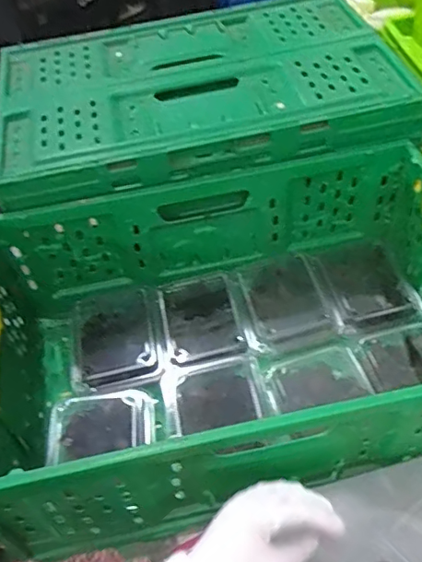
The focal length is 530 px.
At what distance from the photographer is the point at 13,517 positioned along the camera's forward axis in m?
0.537

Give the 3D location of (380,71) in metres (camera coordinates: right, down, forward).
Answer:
(0.252, -0.306, 0.831)

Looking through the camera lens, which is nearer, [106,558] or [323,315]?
[106,558]

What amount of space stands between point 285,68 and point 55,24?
0.611 meters

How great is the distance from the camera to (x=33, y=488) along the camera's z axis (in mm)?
476

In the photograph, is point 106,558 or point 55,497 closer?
point 106,558

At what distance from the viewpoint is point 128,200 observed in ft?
2.437

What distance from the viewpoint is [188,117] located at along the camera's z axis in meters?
0.779

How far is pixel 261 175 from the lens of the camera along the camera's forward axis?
2.497ft

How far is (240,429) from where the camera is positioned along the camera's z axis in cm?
48.7

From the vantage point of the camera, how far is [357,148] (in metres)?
0.776

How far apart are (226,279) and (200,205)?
124mm

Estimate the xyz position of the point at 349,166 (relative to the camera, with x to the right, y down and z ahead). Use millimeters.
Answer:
(201, -162, 792)

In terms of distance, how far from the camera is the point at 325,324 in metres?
0.769

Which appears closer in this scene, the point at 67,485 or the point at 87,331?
the point at 67,485

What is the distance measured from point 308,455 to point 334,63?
0.586 m

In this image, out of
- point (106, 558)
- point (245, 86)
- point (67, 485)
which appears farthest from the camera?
point (245, 86)

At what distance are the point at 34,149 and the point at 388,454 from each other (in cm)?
60.0

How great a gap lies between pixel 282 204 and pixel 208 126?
152 millimetres

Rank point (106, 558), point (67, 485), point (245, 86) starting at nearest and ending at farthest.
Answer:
point (106, 558) < point (67, 485) < point (245, 86)

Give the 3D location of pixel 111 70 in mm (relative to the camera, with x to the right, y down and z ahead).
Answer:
(-153, -319, 877)

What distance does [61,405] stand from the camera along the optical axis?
2.310 ft

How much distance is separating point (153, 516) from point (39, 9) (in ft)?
3.426
